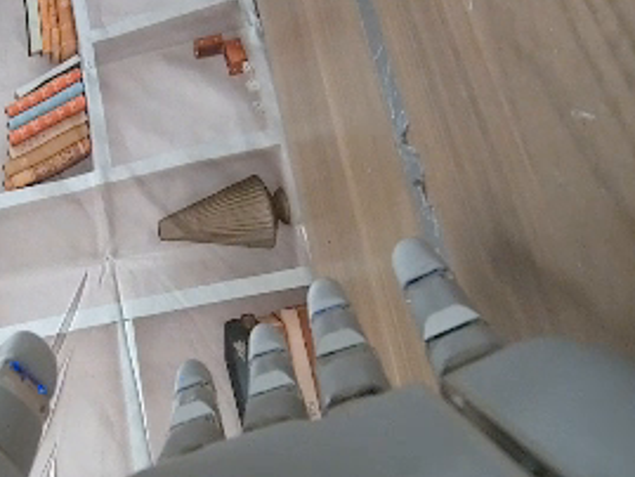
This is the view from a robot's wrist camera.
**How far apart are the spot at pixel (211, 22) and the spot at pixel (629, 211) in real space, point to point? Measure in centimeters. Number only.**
55.2

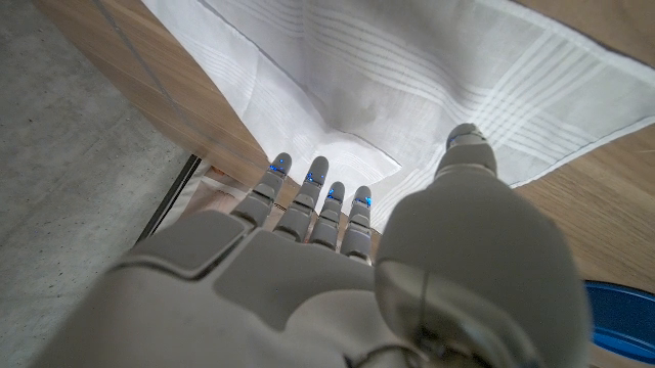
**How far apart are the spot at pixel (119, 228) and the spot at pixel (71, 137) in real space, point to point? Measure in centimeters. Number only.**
29.6

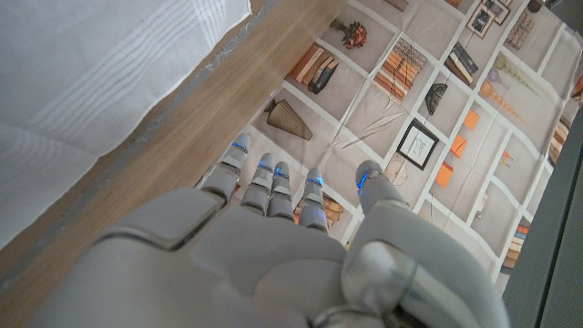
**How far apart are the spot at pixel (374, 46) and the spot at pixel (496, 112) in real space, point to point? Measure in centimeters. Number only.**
42.8

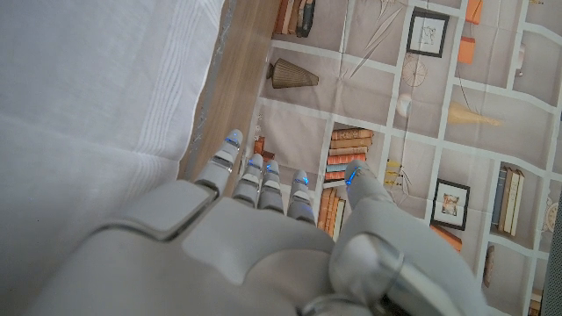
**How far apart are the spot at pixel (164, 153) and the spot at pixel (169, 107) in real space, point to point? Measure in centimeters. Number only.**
3.4

